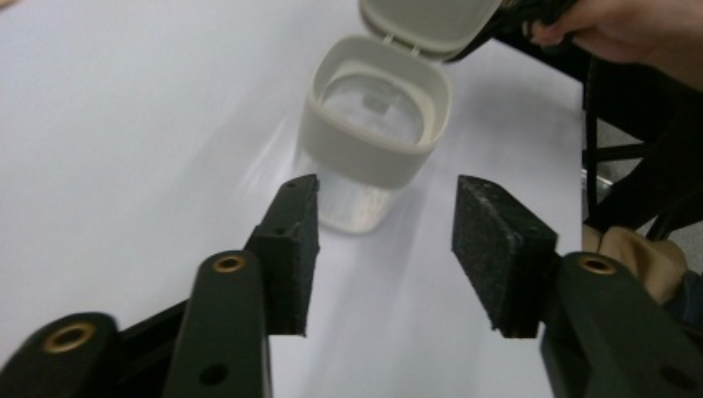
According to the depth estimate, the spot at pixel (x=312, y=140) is 183 millimeters from the camera.
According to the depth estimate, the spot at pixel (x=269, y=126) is 285 millimeters from the camera.
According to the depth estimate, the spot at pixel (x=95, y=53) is 279 millimeters from the camera.
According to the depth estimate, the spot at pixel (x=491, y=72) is 388 millimeters from the camera.
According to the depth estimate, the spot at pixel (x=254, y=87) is 302 millimeters from the camera.
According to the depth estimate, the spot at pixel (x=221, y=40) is 319 millimeters from the camera.
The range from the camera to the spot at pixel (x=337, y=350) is 217 millimeters.
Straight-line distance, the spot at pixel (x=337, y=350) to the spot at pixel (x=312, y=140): 127 millimeters.
